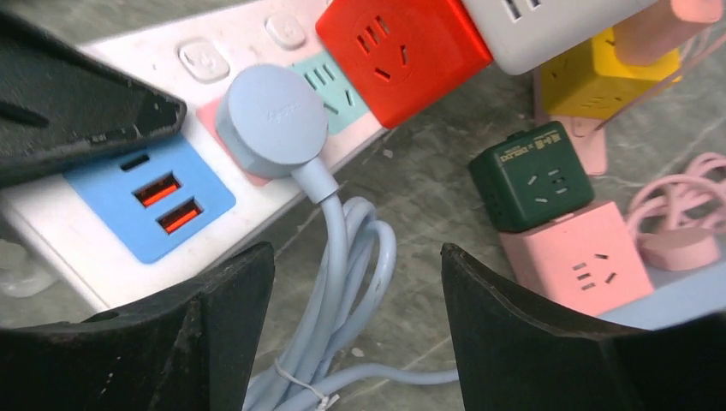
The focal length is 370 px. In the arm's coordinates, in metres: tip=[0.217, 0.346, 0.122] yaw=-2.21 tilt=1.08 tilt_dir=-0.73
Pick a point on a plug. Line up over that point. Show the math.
Plug: at (527, 173)
Spot straight below the gripper: (337, 263)
Gap right in the image ≈ 0.116 m
Gap up in the image ≈ 0.054 m
Image right, in the arm's axes = (cos(yaw), sin(yaw)) = (cos(-2.21), sin(-2.21)) = (-0.597, -0.803)
Image up, in the arm's axes = (-sin(yaw), cos(yaw)) = (0.803, -0.597)
Move = gap right × image right + gap up × image up = 0.116 × (-0.597, -0.803) + 0.054 × (0.803, -0.597) = (-0.026, -0.125) m
Goal = tip + move = (0.217, 0.346) + (-0.026, -0.125) = (0.191, 0.221) m
Distance to move = √((-0.026)² + (-0.125)²) = 0.128 m
Lined up to begin with (within 0.02 m)? 0.128 ≥ 0.02, so no
